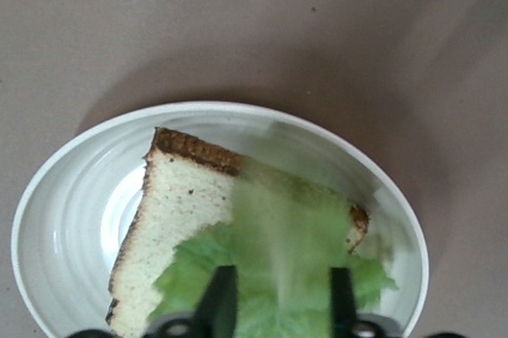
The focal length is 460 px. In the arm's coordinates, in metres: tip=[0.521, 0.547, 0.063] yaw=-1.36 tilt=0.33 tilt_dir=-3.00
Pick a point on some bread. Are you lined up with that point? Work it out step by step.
Bread: pixel (176, 209)
Spot straight below the gripper: (291, 230)
Gap right in the image: about -0.054 m
Gap up in the image: about 0.000 m
Image right, in the arm's axes = (cos(yaw), sin(yaw)) = (cos(-1.36), sin(-1.36)) = (0.209, -0.978)
Image up, in the arm's axes = (-sin(yaw), cos(yaw)) = (0.978, 0.209)
Move = gap right * image right + gap up * image up = -0.054 * (0.209, -0.978) + 0.000 * (0.978, 0.209) = (-0.011, 0.053) m
New position = tip + move = (0.521, 0.547) + (-0.011, 0.053) = (0.510, 0.600) m
Length of the move = sqrt((-0.011)^2 + 0.053^2) = 0.054 m
Lined up (within 0.02 m)? 0.054 >= 0.02, so no
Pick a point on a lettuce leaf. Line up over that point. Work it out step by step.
Lettuce leaf: pixel (277, 293)
Spot straight below the gripper: (291, 230)
Gap right in the image: about -0.005 m
Gap up in the image: about -0.012 m
Image right, in the arm's axes = (cos(yaw), sin(yaw)) = (cos(-1.36), sin(-1.36)) = (0.209, -0.978)
Image up, in the arm's axes = (-sin(yaw), cos(yaw)) = (0.978, 0.209)
Move = gap right * image right + gap up * image up = -0.005 * (0.209, -0.978) + (-0.012) * (0.978, 0.209) = (-0.013, 0.002) m
New position = tip + move = (0.521, 0.547) + (-0.013, 0.002) = (0.508, 0.549) m
Length of the move = sqrt((-0.013)^2 + 0.002^2) = 0.013 m
Lined up before the move (within 0.02 m)? 0.013 < 0.02, so yes
